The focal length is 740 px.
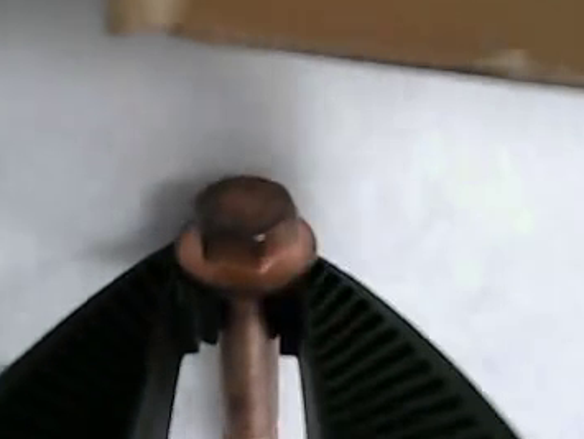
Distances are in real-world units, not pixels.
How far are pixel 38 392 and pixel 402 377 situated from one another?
0.151 ft

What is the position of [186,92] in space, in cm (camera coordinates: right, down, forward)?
(-1.5, -1.8, 10.5)

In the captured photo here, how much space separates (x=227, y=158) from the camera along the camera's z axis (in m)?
0.110

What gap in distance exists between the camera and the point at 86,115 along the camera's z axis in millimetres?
106

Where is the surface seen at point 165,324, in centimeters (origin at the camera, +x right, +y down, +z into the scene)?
(-1.8, 1.5, 10.8)

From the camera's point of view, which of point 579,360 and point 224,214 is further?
point 579,360

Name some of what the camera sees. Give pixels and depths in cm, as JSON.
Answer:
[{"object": "bolt", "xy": [247, 242], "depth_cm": 10.7}]

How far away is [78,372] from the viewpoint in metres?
0.098

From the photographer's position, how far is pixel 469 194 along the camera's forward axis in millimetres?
114

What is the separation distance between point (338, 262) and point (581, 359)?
0.046m

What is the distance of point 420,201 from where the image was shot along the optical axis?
11.4cm

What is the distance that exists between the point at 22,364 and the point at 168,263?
0.088ft

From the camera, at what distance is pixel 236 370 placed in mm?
122

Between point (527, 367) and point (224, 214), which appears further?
point (527, 367)

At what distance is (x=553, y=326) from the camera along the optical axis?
12.6 cm

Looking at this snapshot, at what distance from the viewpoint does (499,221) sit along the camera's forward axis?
116mm
